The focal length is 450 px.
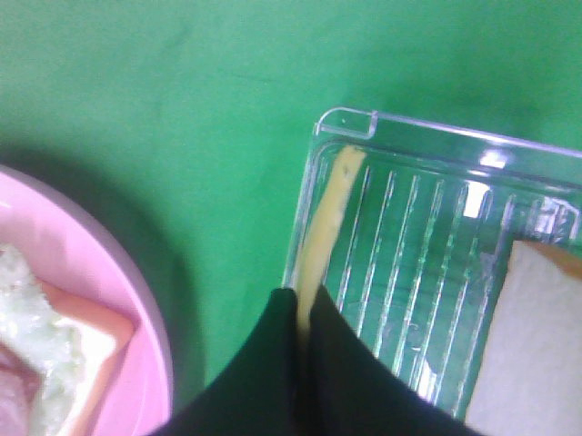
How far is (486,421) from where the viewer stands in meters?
0.201

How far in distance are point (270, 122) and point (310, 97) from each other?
0.071 ft

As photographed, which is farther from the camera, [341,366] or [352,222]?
[352,222]

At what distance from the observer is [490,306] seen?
217 mm

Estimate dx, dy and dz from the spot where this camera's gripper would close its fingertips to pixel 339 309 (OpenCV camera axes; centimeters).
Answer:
(2.3, 2.1, 10.1)

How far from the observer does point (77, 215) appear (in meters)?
0.190

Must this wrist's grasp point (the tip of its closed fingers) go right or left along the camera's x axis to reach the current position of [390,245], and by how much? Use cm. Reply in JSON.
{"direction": "right", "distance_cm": 4.7}

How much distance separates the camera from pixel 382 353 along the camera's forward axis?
0.733 feet

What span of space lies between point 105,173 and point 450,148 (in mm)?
162

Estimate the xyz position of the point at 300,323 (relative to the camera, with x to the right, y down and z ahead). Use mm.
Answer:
(2, 27, 102)

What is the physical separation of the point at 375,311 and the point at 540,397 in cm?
7.5

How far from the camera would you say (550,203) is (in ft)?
0.687

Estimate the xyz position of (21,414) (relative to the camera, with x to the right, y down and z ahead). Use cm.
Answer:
(-12.1, 9.6, 20.6)

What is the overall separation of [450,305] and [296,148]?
0.345ft

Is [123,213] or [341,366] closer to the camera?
[341,366]

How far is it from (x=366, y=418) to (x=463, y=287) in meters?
0.169

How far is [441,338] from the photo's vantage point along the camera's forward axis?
0.724 ft

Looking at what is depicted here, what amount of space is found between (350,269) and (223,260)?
6.2cm

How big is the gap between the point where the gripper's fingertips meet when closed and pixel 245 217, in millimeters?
103

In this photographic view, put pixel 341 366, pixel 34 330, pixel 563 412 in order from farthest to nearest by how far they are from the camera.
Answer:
pixel 34 330
pixel 563 412
pixel 341 366

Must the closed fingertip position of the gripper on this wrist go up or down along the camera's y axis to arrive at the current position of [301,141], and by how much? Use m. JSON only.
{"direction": "up", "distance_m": 0.059}

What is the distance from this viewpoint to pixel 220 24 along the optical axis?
0.205m

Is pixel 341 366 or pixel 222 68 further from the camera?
pixel 222 68

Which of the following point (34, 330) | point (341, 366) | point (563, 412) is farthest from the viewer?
point (34, 330)

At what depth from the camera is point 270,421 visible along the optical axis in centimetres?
6.3

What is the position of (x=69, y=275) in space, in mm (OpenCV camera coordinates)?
(-107, 36, 222)

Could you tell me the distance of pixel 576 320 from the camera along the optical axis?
0.158 meters
